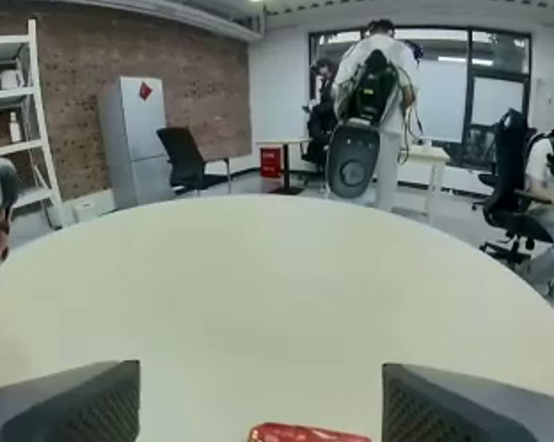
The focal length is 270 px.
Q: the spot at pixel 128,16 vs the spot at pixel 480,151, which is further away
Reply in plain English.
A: From the camera's viewpoint, the farther of the spot at pixel 128,16 and the spot at pixel 480,151 is the spot at pixel 480,151.
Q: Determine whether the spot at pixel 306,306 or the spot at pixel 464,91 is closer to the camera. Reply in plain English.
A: Of the spot at pixel 306,306 and the spot at pixel 464,91, nearest the camera position is the spot at pixel 306,306.
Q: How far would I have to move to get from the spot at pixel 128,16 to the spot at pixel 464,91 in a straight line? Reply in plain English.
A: A string stretched from the spot at pixel 128,16 to the spot at pixel 464,91 would measure 15.7 ft.
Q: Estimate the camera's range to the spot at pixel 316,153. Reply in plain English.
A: The spot at pixel 316,153 has a depth from the camera of 13.9 ft.
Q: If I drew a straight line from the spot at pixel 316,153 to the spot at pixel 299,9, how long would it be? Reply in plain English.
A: A string stretched from the spot at pixel 316,153 to the spot at pixel 299,9 would measure 8.3 ft.
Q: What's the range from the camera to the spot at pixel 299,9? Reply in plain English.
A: The estimated depth of the spot at pixel 299,9 from the camera is 12.9 ft.
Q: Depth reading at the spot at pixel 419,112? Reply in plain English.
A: The spot at pixel 419,112 lies at roughly 13.0 ft from the camera.
